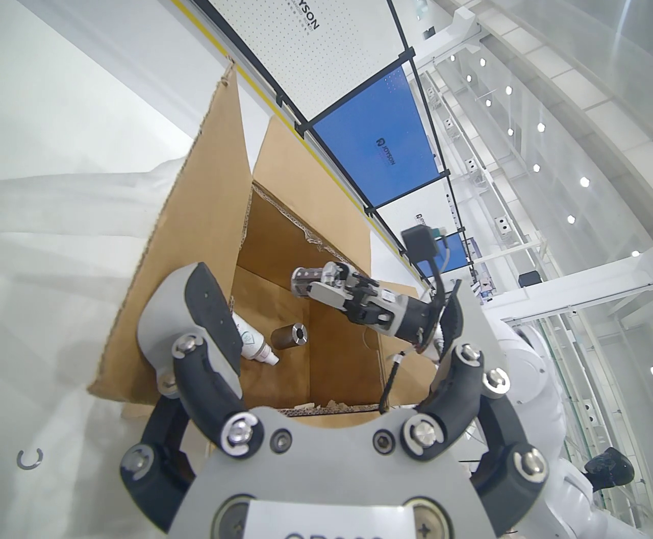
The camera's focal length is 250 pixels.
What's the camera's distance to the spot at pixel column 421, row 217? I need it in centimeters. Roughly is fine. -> 357 cm
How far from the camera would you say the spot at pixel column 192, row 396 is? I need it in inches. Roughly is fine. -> 3 in
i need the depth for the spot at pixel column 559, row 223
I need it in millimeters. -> 5226 mm
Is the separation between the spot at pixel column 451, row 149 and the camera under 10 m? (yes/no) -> Yes
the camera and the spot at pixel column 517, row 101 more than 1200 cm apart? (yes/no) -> No
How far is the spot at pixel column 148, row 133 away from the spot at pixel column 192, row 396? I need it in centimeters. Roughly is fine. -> 44 cm
